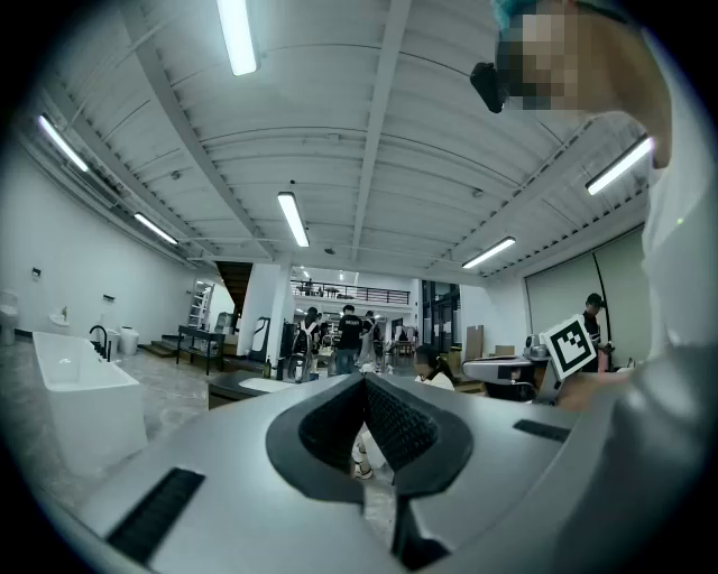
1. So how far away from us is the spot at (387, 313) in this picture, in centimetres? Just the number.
587.4
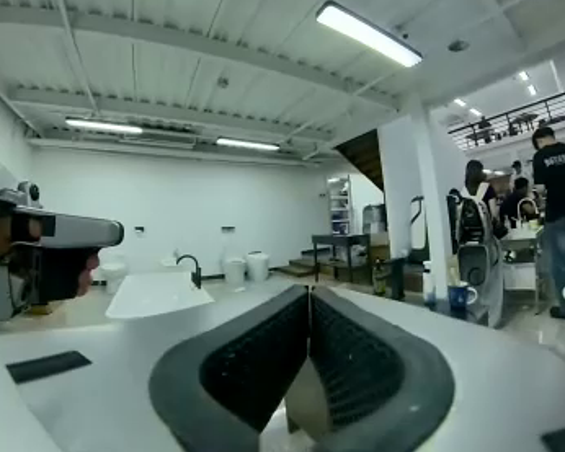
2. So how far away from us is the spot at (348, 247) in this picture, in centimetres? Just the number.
376.2
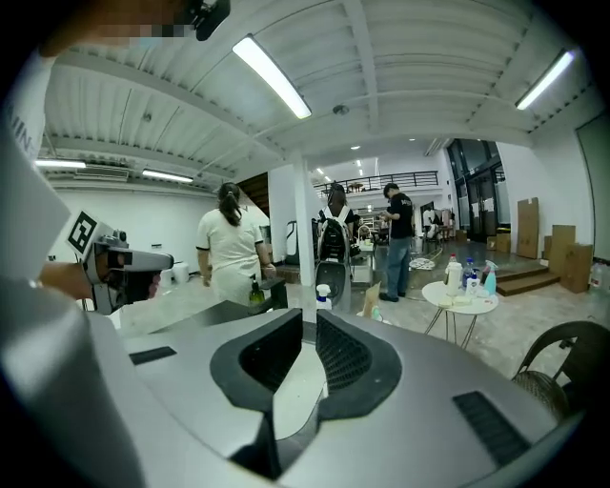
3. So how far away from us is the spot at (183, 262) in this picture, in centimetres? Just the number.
347.9
